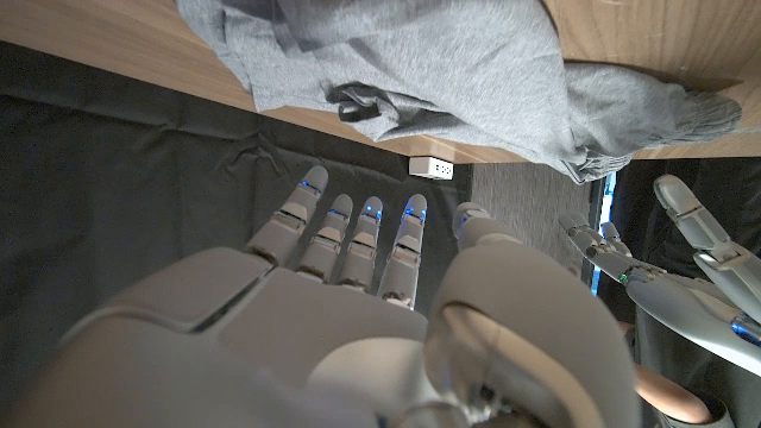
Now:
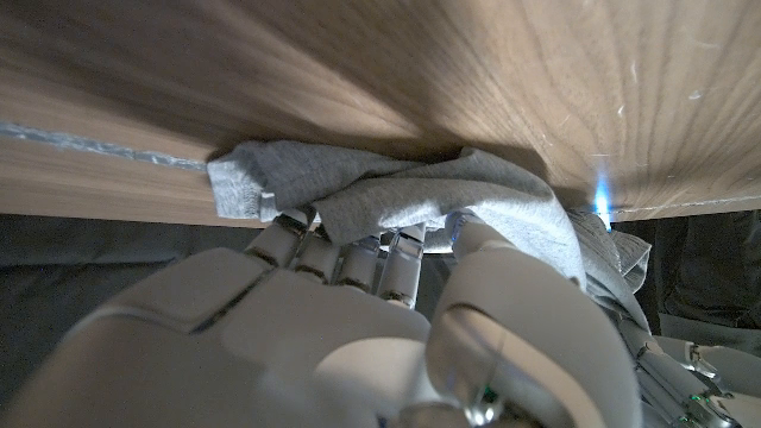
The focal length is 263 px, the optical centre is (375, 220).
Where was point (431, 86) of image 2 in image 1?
out of view
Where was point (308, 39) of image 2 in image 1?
out of view
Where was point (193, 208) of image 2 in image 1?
[178, 53]
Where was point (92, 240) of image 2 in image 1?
[79, 84]
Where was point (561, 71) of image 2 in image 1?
out of view
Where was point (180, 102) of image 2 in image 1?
out of view
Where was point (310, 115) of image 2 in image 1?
out of view
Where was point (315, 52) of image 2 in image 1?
out of view
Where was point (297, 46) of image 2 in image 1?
out of view
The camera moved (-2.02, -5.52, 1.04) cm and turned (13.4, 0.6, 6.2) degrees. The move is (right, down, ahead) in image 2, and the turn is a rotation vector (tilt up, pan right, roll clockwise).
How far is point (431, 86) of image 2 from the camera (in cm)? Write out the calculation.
Match in image 1: out of view, so can't triangulate
Depth ~ 9.3 cm
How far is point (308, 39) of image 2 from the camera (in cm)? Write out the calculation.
Match in image 1: out of view, so can't triangulate
Depth ~ 7.2 cm
